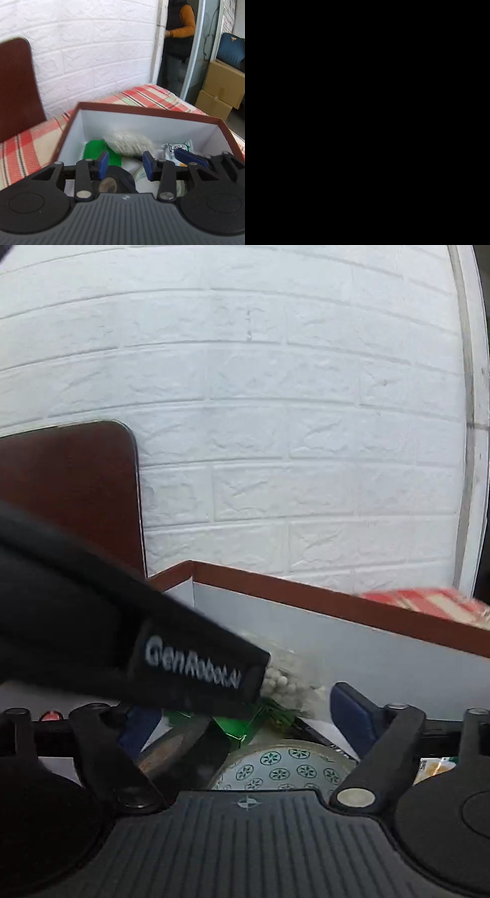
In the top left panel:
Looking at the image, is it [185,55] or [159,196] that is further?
[185,55]

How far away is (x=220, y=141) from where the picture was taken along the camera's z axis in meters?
0.218

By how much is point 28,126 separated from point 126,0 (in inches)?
18.01

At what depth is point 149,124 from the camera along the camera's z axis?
24.4 cm

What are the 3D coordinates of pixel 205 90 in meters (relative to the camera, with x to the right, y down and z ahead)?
(0.665, -0.258, 0.981)

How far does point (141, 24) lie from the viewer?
15.92 inches

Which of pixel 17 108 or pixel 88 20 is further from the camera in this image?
pixel 88 20

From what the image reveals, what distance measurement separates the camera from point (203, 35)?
714mm

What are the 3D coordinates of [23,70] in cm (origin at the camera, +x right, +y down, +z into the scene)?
(-21.5, -11.2, 23.5)

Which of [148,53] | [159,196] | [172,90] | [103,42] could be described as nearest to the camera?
[159,196]

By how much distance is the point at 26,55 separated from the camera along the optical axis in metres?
0.224

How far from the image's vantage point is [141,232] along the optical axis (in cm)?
4.0

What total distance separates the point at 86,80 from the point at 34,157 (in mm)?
258

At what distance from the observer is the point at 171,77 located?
119.4cm

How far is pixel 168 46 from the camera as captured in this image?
1007mm

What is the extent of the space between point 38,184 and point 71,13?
1.180 ft

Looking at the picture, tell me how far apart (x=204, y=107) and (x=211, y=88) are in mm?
173

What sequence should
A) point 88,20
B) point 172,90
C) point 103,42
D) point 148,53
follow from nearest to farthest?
point 88,20 → point 103,42 → point 148,53 → point 172,90

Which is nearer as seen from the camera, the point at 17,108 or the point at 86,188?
the point at 86,188

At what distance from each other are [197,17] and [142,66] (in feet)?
1.805

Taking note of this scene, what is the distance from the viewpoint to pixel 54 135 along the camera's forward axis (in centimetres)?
28.5

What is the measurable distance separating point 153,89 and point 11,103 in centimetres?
44.2

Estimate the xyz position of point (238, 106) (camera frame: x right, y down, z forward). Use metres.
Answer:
(0.891, -0.125, 0.807)
